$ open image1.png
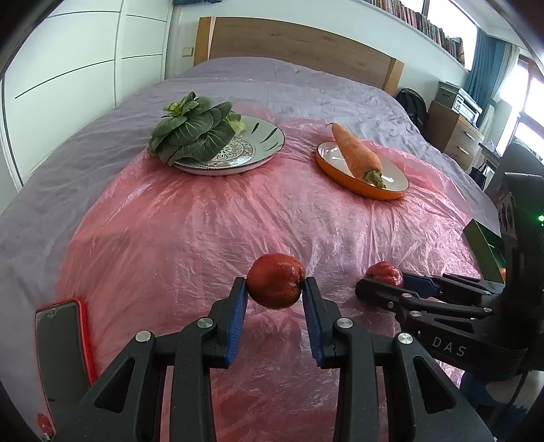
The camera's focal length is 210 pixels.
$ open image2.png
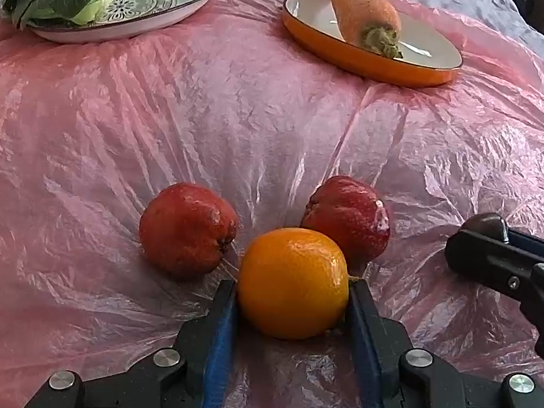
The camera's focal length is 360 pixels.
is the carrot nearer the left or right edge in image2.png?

Right.

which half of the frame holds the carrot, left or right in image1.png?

Right.

